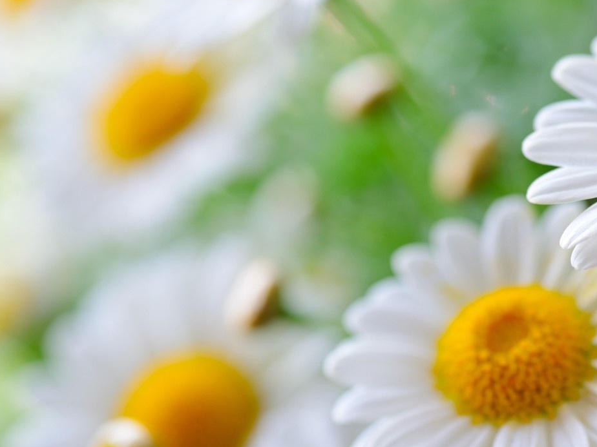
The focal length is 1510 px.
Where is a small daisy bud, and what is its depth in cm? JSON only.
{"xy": [464, 157], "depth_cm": 18.2}
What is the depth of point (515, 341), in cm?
14.8
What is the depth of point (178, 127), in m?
0.23
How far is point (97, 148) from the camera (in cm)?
23.6
